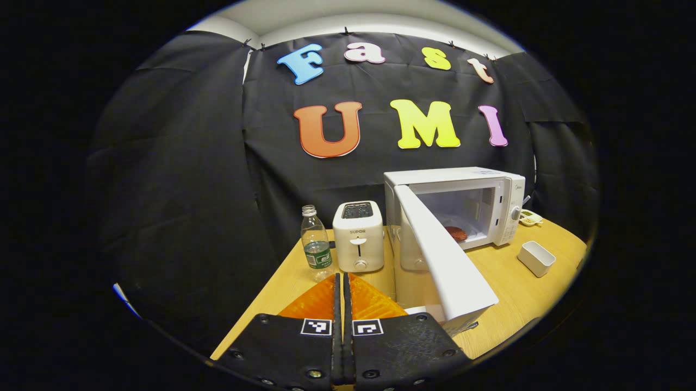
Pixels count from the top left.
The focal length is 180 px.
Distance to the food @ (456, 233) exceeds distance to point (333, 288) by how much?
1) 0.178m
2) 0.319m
2)
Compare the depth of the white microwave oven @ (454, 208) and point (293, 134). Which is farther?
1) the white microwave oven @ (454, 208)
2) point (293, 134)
2)
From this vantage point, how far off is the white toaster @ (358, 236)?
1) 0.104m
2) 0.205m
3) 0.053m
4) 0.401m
4)
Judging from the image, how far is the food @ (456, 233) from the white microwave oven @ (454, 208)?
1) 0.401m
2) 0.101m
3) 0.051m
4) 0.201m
4)
